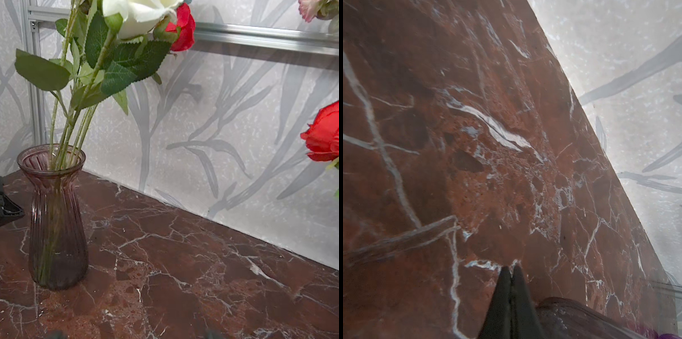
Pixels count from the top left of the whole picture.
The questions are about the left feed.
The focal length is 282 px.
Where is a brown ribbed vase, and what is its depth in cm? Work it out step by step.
Position in the image: (58, 225)
Endpoints: (51, 145), (55, 290)
Span in the image = sqrt((55 - 51)^2 + (290 - 145)^2) = 145 px
Physical span: about 22.5 cm
Depth = focal length * physical span / span in the image = 282 * 22.5 / 145 = 43.8 cm
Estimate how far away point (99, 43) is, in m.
0.247
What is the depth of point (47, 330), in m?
0.420
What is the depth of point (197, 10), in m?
0.581
